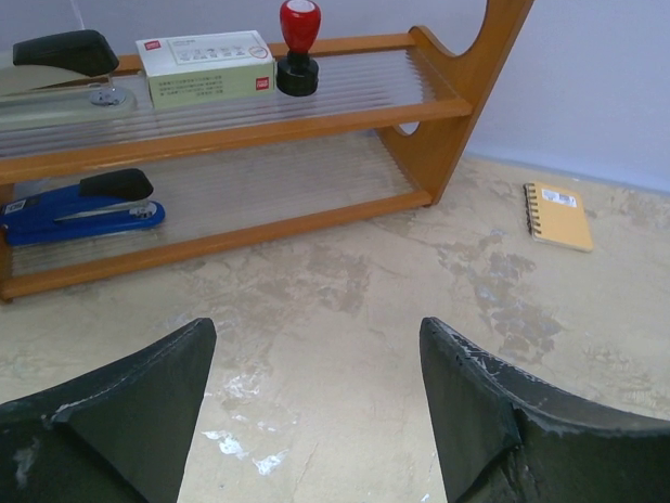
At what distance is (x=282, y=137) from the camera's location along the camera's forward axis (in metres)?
0.370

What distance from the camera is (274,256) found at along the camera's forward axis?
482mm

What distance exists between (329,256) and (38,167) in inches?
11.28

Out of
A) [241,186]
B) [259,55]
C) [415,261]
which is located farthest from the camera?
[241,186]

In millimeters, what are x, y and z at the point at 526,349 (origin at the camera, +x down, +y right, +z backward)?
(107, 208, -452)

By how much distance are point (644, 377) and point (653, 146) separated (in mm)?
365

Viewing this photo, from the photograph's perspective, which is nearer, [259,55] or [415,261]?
[259,55]

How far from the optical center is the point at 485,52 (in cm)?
39.7

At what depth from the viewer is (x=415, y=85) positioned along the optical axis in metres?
0.458

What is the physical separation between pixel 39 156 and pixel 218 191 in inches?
8.77

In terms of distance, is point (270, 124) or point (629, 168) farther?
point (629, 168)

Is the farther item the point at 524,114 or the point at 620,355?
the point at 524,114

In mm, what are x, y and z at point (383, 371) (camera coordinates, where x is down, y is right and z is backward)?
(119, 48, -418)

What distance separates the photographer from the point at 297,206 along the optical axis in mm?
527

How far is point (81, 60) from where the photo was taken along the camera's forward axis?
0.322 meters

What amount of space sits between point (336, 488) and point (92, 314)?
11.17 inches

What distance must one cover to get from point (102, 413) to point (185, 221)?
44.1cm

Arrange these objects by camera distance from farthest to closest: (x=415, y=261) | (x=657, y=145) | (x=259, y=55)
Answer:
(x=657, y=145)
(x=415, y=261)
(x=259, y=55)

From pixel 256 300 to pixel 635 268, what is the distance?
48.8cm

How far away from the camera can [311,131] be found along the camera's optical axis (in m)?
0.379

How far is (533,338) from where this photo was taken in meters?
0.461

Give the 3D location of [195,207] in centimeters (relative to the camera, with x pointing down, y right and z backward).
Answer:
(-5.3, -16.7, -50.6)

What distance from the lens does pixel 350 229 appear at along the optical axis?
20.48 inches
